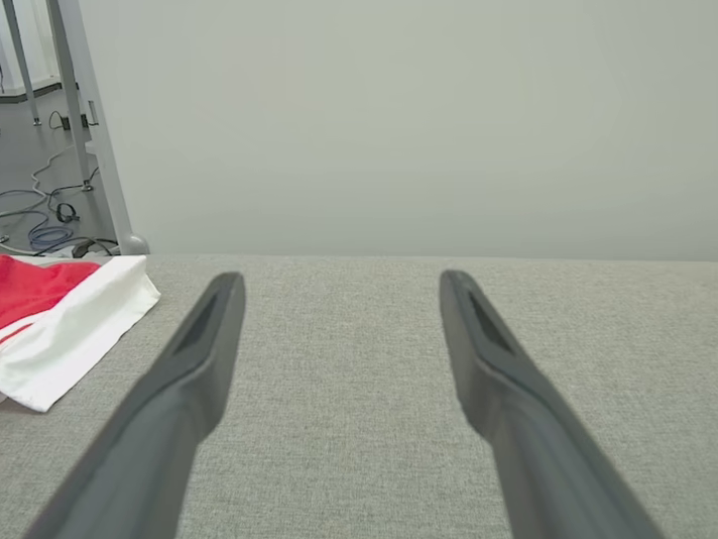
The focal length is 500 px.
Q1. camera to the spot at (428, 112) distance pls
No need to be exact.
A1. 0.62 m

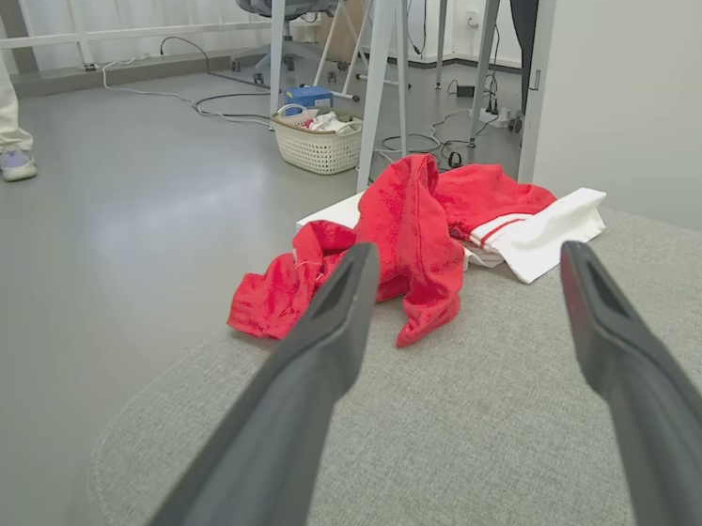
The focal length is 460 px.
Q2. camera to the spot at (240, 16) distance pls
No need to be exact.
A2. 3.00 m

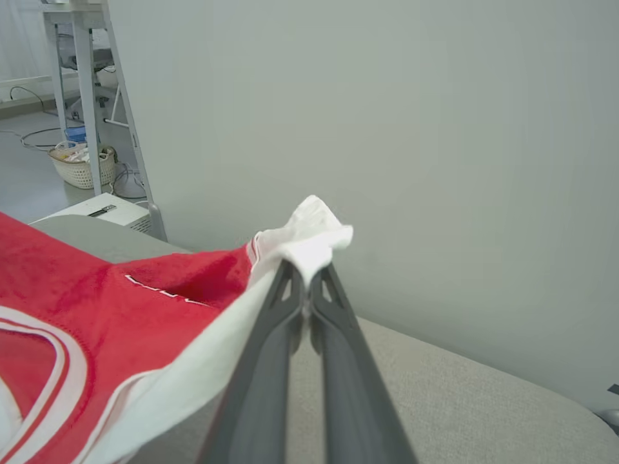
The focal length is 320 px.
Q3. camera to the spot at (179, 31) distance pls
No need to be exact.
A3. 0.60 m

